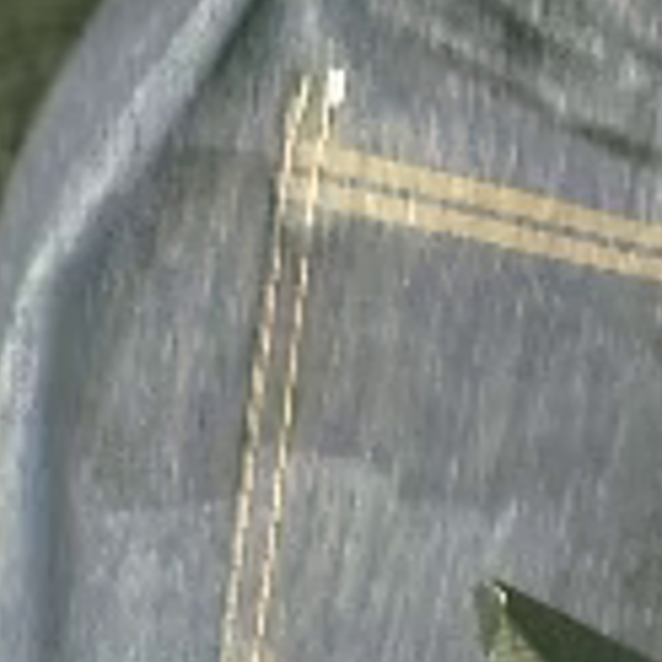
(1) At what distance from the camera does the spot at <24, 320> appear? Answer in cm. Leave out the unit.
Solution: 21.9
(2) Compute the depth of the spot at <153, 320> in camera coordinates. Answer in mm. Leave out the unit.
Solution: 241
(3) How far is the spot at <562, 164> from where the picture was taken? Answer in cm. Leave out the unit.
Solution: 25.2
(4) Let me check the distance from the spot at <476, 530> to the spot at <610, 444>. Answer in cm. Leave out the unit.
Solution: 3.1
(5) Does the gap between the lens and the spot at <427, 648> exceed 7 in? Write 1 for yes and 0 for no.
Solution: 1
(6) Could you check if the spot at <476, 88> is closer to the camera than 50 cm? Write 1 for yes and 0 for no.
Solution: 1
